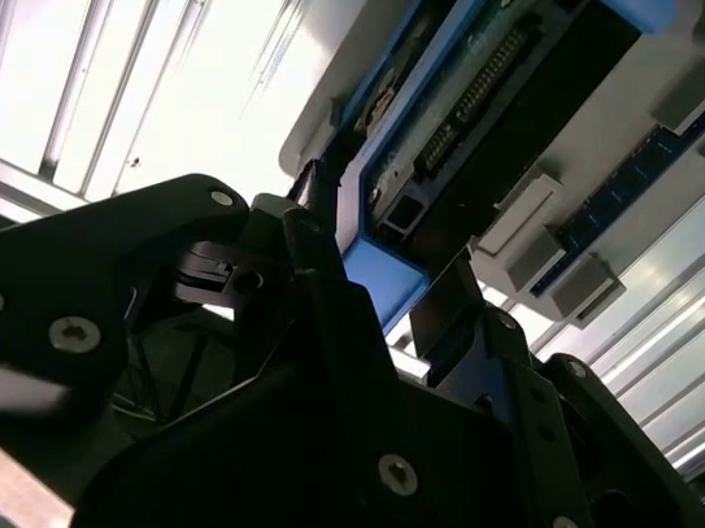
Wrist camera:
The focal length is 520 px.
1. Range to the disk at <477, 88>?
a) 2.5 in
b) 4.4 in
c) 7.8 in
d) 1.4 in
b
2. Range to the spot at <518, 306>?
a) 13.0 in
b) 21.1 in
a
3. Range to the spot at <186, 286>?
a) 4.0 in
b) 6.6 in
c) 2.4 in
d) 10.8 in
a
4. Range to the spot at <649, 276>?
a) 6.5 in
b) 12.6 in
b
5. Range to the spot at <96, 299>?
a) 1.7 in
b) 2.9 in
b
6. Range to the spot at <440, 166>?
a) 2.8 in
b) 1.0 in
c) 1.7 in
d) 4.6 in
d
